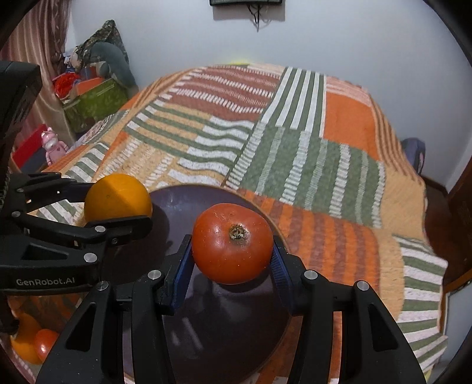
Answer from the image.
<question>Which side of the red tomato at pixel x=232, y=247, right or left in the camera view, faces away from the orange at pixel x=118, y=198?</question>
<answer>Right.</answer>
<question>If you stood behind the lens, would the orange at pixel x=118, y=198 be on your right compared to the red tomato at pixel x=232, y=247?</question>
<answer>No.</answer>
